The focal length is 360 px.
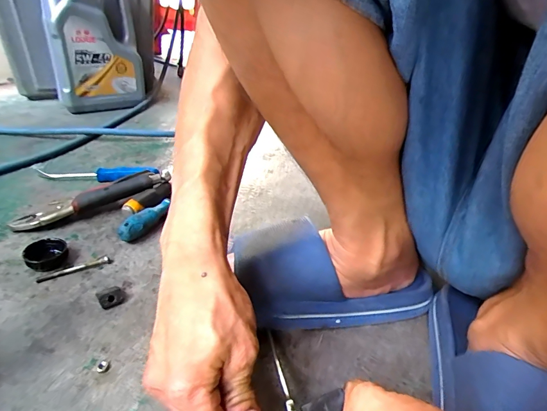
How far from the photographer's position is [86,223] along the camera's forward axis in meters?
0.503

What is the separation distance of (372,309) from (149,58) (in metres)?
0.956

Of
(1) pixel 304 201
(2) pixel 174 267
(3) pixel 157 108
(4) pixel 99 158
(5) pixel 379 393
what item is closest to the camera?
(5) pixel 379 393

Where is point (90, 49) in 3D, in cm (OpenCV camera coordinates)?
(-43.0, -36.6, 85.3)

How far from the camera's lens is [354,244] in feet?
1.088

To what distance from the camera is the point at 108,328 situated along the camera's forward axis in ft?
1.181

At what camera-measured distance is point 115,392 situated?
305 mm

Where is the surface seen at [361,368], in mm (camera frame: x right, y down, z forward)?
(82, 152, 339)

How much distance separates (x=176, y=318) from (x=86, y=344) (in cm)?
16.7

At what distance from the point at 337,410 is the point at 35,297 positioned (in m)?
0.334

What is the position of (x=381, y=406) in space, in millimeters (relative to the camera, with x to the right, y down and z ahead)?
(59, 110, 198)

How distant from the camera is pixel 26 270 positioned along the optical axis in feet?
1.371

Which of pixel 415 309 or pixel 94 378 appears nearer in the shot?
pixel 94 378

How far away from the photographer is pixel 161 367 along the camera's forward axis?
22.6cm

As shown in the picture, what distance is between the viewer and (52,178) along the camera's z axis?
0.601 m

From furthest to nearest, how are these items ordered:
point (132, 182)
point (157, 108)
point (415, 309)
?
point (157, 108)
point (132, 182)
point (415, 309)

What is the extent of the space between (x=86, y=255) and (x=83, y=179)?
0.210 meters

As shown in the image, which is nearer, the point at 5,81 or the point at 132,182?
the point at 132,182

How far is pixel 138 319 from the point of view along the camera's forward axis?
37.2 centimetres

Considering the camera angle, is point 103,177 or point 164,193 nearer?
point 164,193

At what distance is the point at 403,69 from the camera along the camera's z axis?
0.637 ft

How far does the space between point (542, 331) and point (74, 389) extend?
1.145ft

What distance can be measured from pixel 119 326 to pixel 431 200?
12.34 inches
